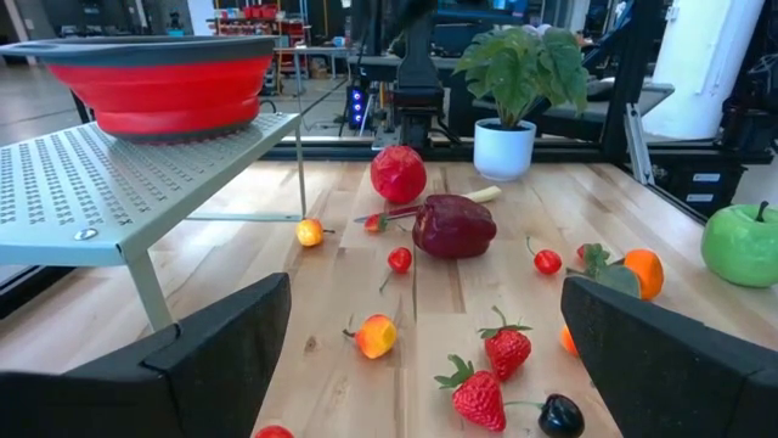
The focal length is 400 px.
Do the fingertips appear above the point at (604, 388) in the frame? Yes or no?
Yes
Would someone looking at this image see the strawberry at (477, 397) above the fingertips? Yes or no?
No
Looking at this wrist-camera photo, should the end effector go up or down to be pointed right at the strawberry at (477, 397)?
down
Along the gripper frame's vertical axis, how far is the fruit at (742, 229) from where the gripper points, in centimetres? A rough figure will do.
down 8
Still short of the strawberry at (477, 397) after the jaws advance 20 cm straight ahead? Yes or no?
No
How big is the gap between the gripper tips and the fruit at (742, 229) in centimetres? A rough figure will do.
42
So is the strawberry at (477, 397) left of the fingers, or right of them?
right
